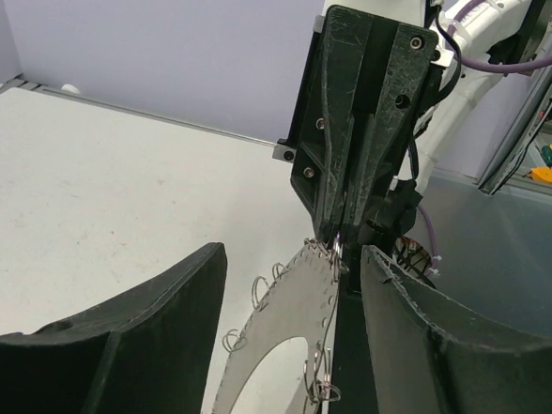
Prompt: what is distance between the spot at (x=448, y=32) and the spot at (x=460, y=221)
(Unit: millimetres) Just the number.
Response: 444

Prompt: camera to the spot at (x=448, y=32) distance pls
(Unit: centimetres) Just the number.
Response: 39.3

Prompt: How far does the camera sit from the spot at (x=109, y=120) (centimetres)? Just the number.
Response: 81.9

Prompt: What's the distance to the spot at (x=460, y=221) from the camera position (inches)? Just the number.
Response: 29.4

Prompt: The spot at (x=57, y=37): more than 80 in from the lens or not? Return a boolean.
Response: false

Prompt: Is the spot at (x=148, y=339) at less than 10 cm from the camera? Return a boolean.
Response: true

